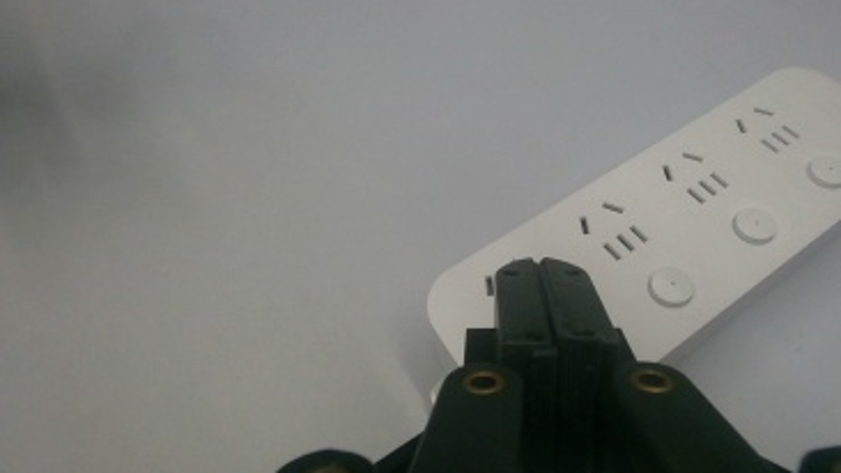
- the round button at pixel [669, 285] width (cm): 1.4
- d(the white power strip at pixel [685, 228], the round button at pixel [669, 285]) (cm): 2.6
